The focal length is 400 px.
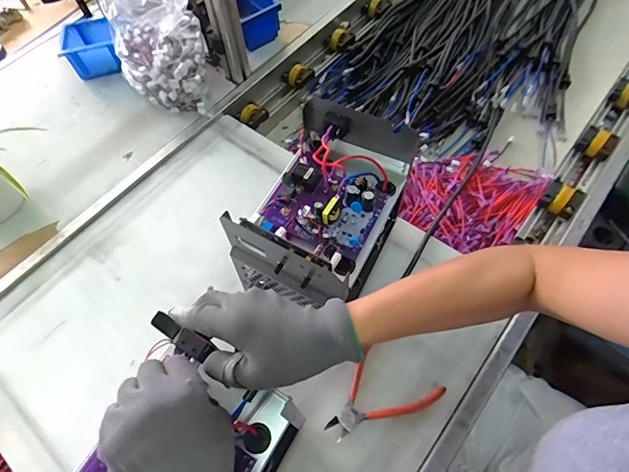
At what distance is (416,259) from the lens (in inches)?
23.83

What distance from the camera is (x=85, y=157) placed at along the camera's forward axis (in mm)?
716

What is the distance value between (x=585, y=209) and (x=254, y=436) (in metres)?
0.56

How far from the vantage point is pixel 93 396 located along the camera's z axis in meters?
0.53

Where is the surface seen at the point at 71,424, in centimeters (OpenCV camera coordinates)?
(-31.9, 24.7, 50.8)

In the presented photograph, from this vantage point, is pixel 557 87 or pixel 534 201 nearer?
pixel 534 201

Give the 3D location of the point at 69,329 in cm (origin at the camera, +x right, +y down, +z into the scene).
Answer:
(-35.7, 13.7, 56.5)

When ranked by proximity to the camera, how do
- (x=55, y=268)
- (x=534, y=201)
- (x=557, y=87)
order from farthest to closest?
(x=557, y=87) > (x=534, y=201) > (x=55, y=268)

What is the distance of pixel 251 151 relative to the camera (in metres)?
0.71

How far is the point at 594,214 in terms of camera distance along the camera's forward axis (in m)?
0.61

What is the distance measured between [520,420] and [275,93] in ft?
2.36

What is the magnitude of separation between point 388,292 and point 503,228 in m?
0.39

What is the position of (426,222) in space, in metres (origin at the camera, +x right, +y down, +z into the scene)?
(0.182, -0.023, 0.661)

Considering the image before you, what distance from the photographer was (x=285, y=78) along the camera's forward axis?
832 mm

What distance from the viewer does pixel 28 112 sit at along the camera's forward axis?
0.78m

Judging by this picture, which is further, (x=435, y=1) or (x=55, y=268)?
(x=435, y=1)

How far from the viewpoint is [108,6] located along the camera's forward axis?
2.140 ft

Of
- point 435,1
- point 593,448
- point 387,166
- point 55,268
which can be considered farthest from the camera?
point 435,1

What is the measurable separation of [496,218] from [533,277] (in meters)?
0.35

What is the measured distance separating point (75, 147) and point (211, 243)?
35.7 centimetres

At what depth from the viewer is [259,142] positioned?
718 millimetres

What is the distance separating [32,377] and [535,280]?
0.63 metres

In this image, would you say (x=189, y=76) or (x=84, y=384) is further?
(x=189, y=76)
